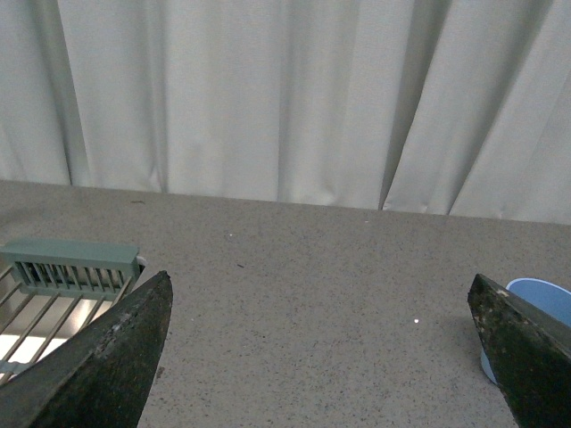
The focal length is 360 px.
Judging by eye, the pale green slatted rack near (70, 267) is 48.3 cm from the camera.
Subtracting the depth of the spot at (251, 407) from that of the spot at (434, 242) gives 24.7 cm.
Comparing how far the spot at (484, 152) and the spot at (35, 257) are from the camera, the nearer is the spot at (35, 257).
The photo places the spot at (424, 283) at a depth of 50.4 cm.
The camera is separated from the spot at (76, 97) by 57.5 cm.
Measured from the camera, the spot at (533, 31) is 48.2 cm away.
